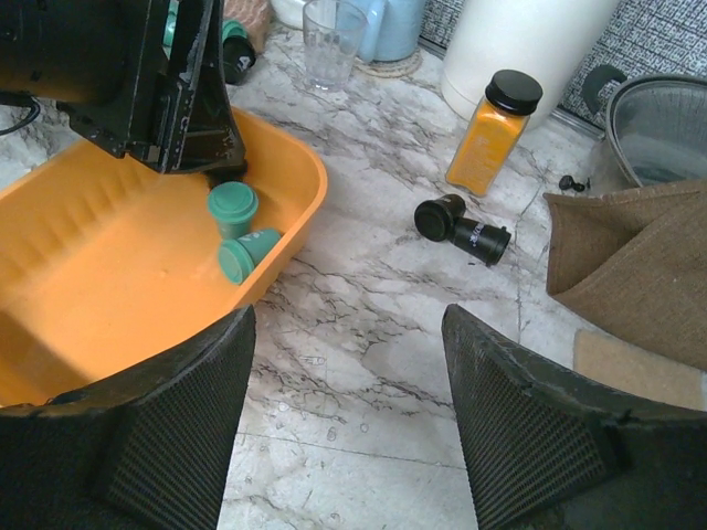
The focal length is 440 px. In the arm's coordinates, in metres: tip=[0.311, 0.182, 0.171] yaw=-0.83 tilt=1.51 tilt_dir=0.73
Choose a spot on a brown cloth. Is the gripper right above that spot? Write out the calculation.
Brown cloth: at (626, 267)
Where the gripper would land: (312, 441)
Error right in the picture: about 0.227 m
Error up in the picture: about 0.119 m
Picture right, in the arm's axes = (cos(yaw), sin(yaw)) = (cos(-0.83), sin(-0.83)) = (0.675, -0.738)
Picture up, in the arm's axes = (-sin(yaw), cos(yaw)) = (0.738, 0.675)
Move = error right * picture right + error up * picture up = 0.227 * (0.675, -0.738) + 0.119 * (0.738, 0.675) = (0.241, -0.087) m
New position = tip + move = (0.311, 0.182) + (0.241, -0.087) = (0.552, 0.095) m
Length of the move = sqrt(0.241^2 + (-0.087)^2) = 0.256 m
Lined up (within 0.02 m)? 0.256 >= 0.02, so no
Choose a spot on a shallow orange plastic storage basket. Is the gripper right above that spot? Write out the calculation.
Shallow orange plastic storage basket: at (112, 278)
Where the gripper would land: (312, 441)
Error right in the picture: about -0.151 m
Error up in the picture: about 0.103 m
Picture right, in the arm's axes = (cos(yaw), sin(yaw)) = (cos(-0.83), sin(-0.83)) = (0.675, -0.738)
Picture up, in the arm's axes = (-sin(yaw), cos(yaw)) = (0.738, 0.675)
Move = error right * picture right + error up * picture up = -0.151 * (0.675, -0.738) + 0.103 * (0.738, 0.675) = (-0.026, 0.181) m
New position = tip + move = (0.311, 0.182) + (-0.026, 0.181) = (0.285, 0.363) m
Length of the move = sqrt((-0.026)^2 + 0.181^2) = 0.183 m
Lined up (within 0.02 m)? 0.183 >= 0.02, so no
